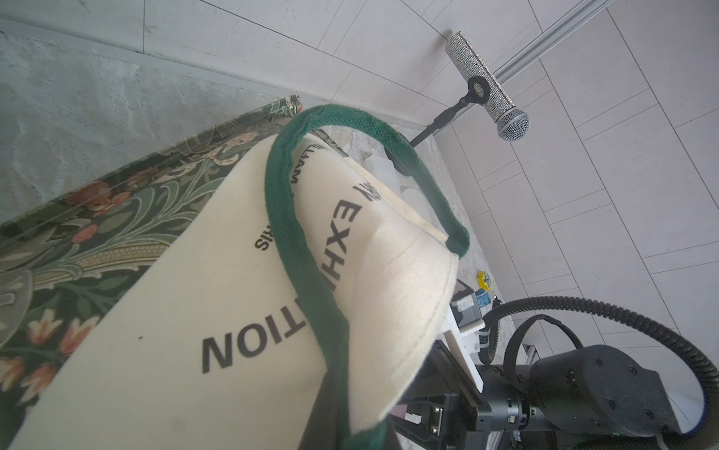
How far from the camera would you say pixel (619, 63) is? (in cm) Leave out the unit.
55.8
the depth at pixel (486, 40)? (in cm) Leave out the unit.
56.7
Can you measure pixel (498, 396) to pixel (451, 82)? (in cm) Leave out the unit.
69.3
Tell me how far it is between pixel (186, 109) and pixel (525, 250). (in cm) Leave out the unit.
87.5
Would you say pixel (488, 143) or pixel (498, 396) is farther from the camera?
pixel (488, 143)
